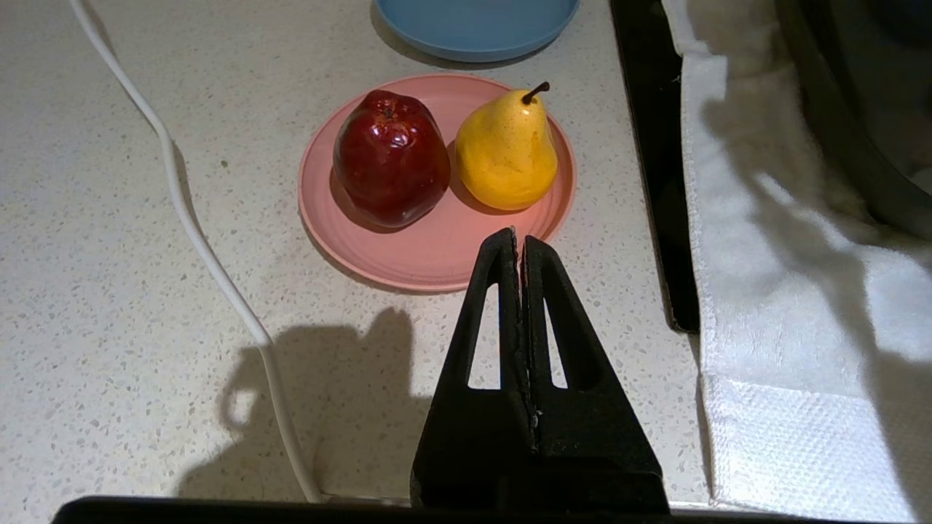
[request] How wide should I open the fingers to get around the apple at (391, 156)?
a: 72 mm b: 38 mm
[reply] a: 72 mm
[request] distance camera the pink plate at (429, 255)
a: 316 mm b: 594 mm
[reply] a: 316 mm
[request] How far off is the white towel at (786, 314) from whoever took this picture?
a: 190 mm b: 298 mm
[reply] b: 298 mm
